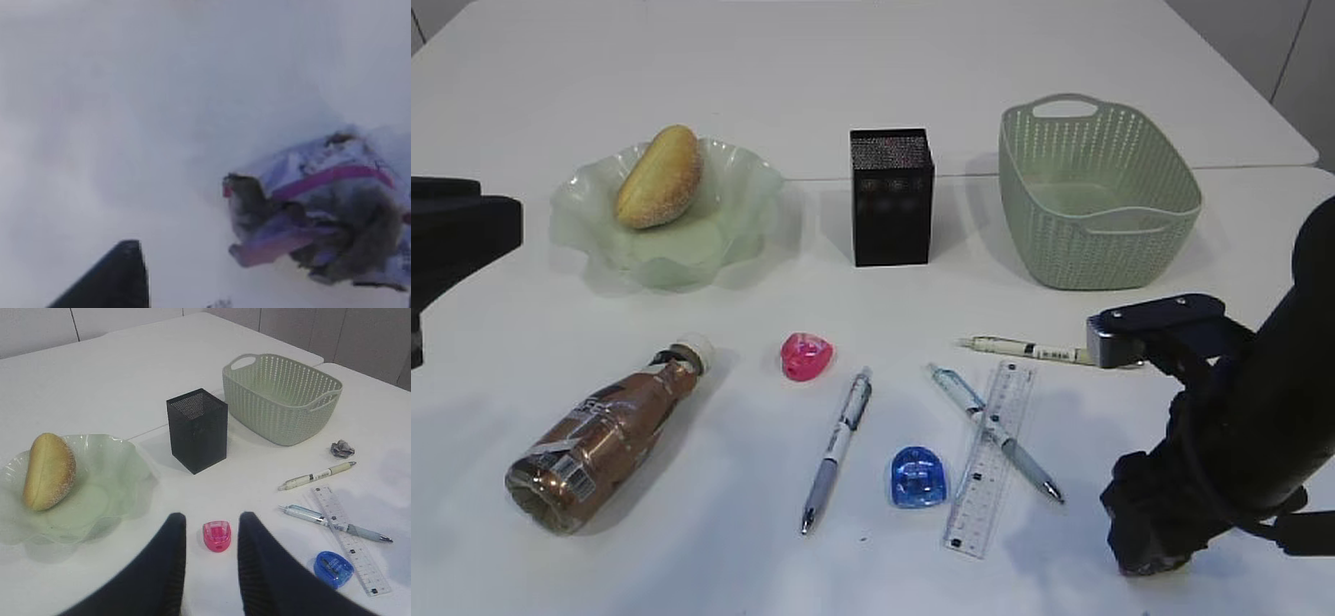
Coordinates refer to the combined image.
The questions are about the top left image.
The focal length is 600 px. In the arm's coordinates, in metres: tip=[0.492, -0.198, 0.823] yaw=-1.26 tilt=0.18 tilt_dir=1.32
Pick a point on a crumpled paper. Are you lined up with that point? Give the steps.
Crumpled paper: at (322, 213)
Where the gripper would land: (282, 228)
Gap right in the picture ≈ 0.009 m
Gap up in the picture ≈ 0.005 m
Picture right, in the arm's axes = (cos(yaw), sin(yaw)) = (cos(-1.26), sin(-1.26)) = (0.306, -0.952)
Picture up, in the arm's axes = (-sin(yaw), cos(yaw)) = (0.952, 0.306)
Move = gap right × picture right + gap up × picture up = 0.009 × (0.306, -0.952) + 0.005 × (0.952, 0.306) = (0.008, -0.007) m
New position = tip + move = (0.492, -0.198) + (0.008, -0.007) = (0.500, -0.205) m
Length of the move = √(0.008² + (-0.007)²) = 0.011 m
Lined up (within 0.02 m)? 0.011 < 0.02, so yes
